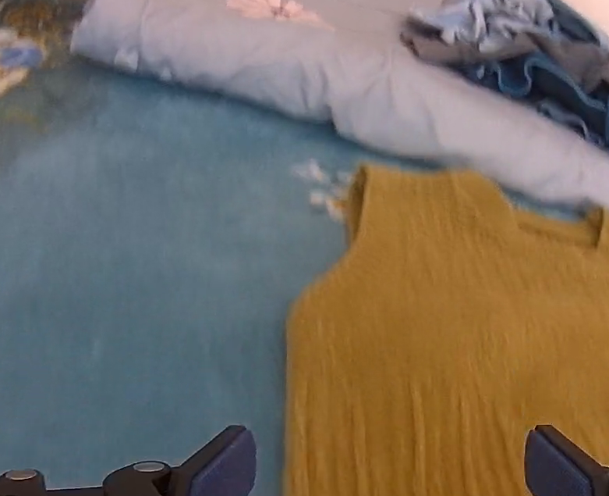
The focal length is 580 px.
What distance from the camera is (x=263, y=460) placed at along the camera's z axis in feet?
0.792

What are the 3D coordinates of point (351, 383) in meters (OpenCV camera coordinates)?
(0.022, 0.064, 0.272)

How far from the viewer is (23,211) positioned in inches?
13.06

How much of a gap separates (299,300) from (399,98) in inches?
10.49

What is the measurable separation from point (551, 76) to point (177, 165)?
440 mm

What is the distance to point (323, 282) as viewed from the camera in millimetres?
331

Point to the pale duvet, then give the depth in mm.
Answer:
(259, 51), 489 mm

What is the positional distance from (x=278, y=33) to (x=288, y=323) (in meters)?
0.308

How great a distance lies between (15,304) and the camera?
27.1cm

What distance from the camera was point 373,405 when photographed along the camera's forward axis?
0.867ft

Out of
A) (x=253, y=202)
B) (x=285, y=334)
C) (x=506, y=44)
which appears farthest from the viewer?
(x=506, y=44)

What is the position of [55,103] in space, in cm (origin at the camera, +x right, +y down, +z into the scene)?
(-21.1, -12.3, 45.0)

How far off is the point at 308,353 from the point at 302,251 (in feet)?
0.357

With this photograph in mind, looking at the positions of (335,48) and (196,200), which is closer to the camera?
(196,200)

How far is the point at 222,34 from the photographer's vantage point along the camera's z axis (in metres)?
0.488

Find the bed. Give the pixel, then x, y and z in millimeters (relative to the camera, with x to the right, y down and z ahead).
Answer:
(48,316), at (-129, 31, 272)

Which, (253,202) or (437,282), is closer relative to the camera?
(437,282)

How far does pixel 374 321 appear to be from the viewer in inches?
12.32

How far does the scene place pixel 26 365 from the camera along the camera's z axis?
24.4 cm
